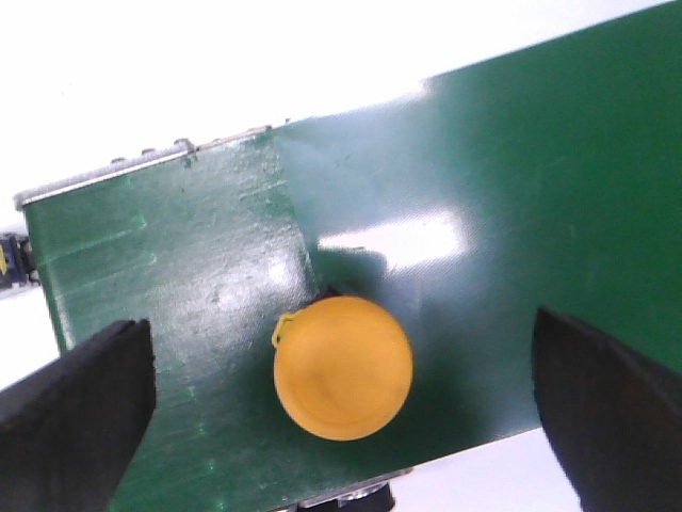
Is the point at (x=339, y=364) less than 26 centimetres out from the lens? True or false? true
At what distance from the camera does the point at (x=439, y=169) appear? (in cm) about 21.7 centimetres
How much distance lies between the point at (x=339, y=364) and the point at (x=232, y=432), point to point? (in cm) about 9.6 centimetres
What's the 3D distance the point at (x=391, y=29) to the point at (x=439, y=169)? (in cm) about 10.8 centimetres
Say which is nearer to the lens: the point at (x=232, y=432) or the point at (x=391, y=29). the point at (x=232, y=432)
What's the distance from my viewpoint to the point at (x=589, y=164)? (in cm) about 21.6 centimetres
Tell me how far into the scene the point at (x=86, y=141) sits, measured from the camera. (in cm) about 28.6 centimetres
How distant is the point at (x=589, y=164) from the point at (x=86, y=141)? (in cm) about 25.1 centimetres
